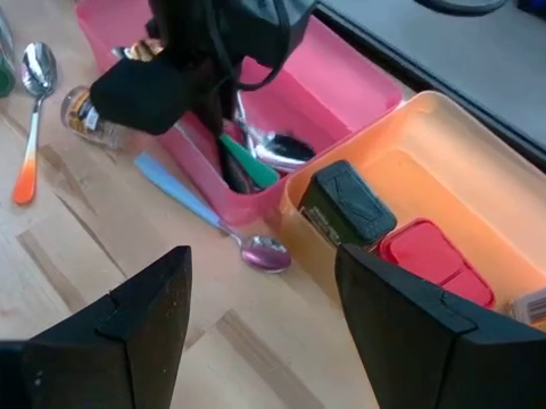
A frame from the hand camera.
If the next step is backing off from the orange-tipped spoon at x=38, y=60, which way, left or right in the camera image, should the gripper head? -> right
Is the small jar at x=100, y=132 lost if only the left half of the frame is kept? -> no
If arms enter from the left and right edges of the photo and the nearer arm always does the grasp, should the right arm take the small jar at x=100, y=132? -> no
